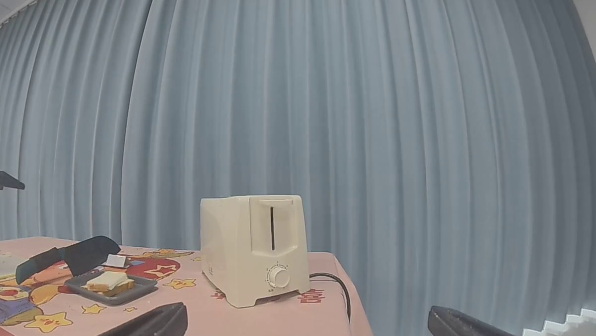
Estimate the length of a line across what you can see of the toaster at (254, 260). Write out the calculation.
True size ≈ 15.2 cm
Opposite edges: (249, 196), (258, 299)
Apparent size = sqrt((258 - 249)^2 + (299 - 196)^2) = 103 px
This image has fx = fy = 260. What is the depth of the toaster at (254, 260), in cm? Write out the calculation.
Distance from the camera = focal length * true size / apparent size = 260 * 15.2 / 103 = 38.4 cm
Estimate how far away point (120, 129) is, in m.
1.286
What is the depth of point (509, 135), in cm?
121.4
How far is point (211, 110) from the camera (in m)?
1.294
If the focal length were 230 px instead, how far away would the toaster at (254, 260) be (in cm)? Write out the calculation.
Distance from the camera = focal length * true size / apparent size = 230 * 15.2 / 103 = 33.9 cm
